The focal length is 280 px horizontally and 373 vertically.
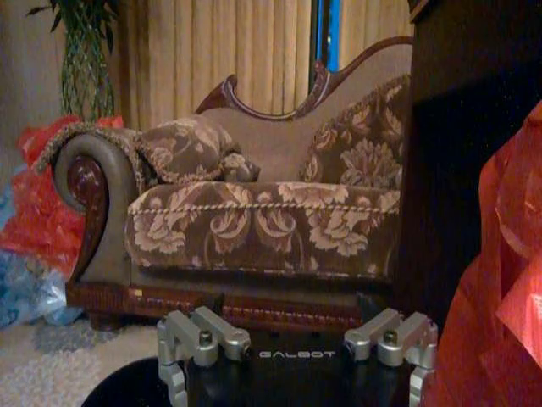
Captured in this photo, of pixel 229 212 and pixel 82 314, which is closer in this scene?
pixel 229 212

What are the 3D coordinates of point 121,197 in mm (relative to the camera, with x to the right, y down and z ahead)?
(-569, -36, 1023)

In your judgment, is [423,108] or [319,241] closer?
[423,108]

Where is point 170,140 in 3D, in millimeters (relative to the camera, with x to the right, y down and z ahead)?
(-410, -207, 1091)

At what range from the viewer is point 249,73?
2299mm

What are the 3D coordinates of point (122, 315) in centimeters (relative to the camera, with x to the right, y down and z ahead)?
(-63.6, 33.3, 114.9)

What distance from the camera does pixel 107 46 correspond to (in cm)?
201.3

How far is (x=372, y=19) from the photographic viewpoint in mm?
2193

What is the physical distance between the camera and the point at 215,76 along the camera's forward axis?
2.329m

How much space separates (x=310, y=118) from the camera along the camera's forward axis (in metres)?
1.769

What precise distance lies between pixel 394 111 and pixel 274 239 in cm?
96.2

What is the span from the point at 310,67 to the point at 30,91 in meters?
2.210

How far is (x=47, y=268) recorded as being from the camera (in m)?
1.143

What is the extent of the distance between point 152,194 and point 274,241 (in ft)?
1.509

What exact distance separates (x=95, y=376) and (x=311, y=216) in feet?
2.700

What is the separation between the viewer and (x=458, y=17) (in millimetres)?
405

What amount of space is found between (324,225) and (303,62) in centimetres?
164.5

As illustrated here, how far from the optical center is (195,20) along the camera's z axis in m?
2.308

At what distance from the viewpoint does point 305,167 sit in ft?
4.994

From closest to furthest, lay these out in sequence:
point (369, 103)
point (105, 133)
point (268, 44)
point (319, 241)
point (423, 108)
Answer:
1. point (423, 108)
2. point (319, 241)
3. point (105, 133)
4. point (369, 103)
5. point (268, 44)

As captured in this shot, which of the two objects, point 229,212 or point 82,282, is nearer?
point 229,212

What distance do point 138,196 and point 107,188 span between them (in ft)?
0.357

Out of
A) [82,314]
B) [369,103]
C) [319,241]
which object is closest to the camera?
[319,241]
